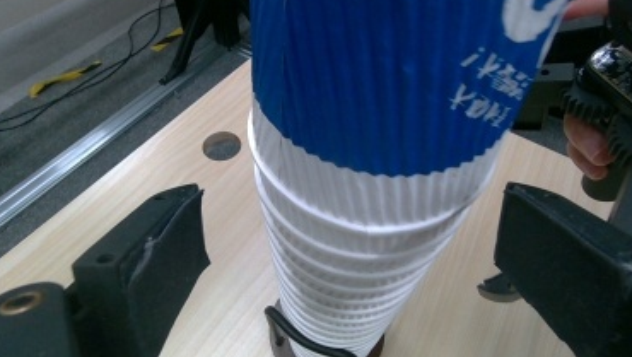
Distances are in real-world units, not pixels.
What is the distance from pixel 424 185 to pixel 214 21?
5.396 ft

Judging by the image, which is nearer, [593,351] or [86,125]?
[593,351]

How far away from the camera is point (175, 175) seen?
449 mm

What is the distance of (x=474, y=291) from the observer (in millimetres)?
383

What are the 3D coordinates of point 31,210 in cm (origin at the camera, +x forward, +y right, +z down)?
(110.9, -86.1, 9.8)

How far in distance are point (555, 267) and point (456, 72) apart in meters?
0.045

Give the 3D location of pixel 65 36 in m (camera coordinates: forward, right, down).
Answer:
(1.571, -1.071, -0.607)

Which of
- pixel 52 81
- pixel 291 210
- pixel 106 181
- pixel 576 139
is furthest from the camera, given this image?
pixel 52 81

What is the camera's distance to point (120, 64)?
5.099 ft

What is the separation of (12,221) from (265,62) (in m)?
1.349

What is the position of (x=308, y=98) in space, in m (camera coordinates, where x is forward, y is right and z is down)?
(0.077, -0.002, -0.017)

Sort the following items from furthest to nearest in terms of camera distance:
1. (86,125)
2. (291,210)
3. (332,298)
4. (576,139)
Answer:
(86,125) > (576,139) > (332,298) > (291,210)

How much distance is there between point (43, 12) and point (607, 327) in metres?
1.939

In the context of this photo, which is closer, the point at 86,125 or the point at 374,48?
the point at 374,48

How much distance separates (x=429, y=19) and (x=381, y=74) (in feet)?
0.040

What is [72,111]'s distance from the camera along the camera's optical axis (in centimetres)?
137.1

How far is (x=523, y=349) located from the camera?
0.351m

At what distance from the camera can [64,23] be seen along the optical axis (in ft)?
5.066

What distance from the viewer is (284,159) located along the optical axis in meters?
0.097

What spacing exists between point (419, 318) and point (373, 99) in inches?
13.41

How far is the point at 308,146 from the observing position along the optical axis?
0.087m

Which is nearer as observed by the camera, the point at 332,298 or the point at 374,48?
the point at 374,48

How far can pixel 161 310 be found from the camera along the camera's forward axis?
76 mm
